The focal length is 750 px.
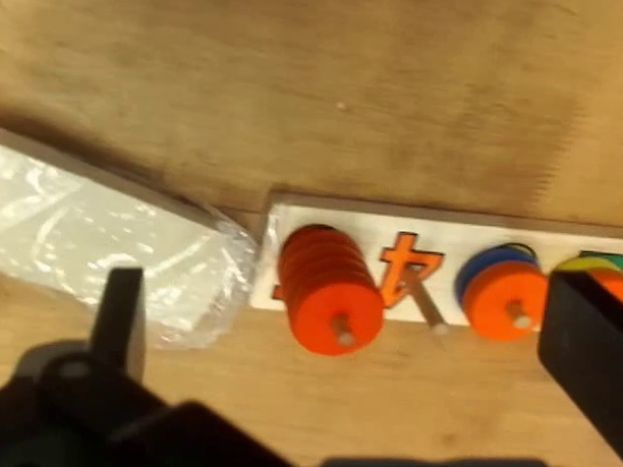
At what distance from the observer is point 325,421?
0.395m

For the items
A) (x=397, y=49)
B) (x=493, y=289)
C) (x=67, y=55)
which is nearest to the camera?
(x=67, y=55)

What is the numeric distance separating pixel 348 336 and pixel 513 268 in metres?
0.084

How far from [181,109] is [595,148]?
6.99 inches

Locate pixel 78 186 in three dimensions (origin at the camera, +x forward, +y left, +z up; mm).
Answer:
(277, 89, 18)

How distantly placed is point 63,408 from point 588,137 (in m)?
0.283

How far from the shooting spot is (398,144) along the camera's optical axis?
1.040 ft

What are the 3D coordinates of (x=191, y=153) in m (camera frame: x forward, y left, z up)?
(0.299, 0.049, 0.033)

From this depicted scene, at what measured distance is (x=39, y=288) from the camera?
319 millimetres

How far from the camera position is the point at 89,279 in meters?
0.298

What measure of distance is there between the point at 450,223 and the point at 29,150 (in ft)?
0.590

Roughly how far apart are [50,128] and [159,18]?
6.1 cm

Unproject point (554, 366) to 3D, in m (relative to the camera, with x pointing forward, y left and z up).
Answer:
(0.166, -0.050, -0.028)

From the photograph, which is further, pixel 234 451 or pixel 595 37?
pixel 595 37

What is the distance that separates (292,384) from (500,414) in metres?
0.117

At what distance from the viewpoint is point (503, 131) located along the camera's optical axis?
32.4 cm

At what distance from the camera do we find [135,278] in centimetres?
14.7

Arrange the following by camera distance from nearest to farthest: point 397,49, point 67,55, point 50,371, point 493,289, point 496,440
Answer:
point 50,371 < point 67,55 < point 397,49 < point 493,289 < point 496,440

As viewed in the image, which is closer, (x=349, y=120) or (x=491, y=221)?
(x=349, y=120)

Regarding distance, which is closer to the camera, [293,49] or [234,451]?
[234,451]

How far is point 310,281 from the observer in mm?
304

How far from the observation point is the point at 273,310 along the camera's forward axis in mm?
350

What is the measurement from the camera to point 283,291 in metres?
0.313
